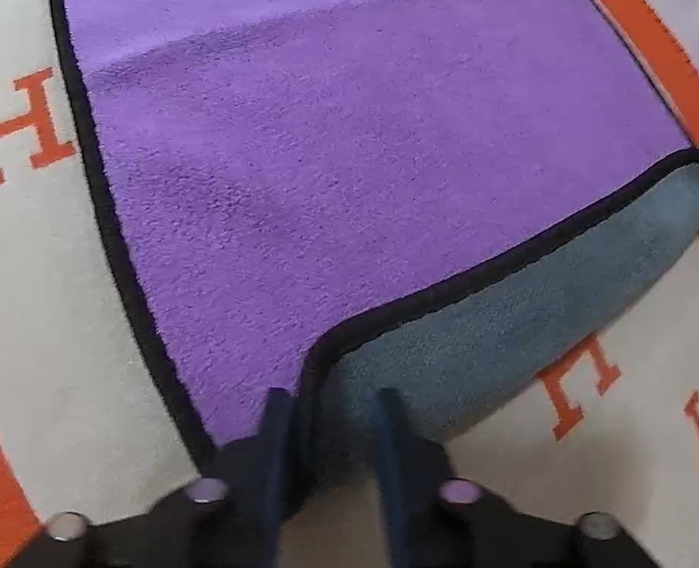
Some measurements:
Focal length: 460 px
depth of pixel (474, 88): 7 in
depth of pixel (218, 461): 3 in
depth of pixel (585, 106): 8 in
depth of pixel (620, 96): 8 in
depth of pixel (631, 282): 6 in
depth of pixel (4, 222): 5 in
